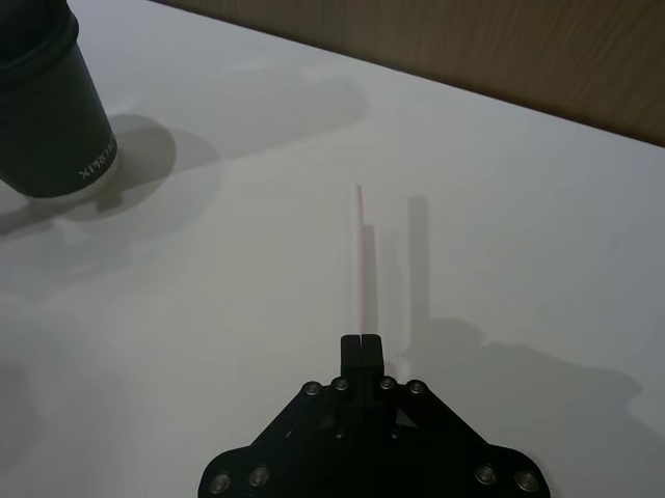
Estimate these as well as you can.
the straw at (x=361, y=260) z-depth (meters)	0.230
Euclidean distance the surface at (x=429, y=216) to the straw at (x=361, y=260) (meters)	0.056
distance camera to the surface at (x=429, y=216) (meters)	0.252
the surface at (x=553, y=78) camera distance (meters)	0.284
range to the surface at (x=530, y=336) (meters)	0.212
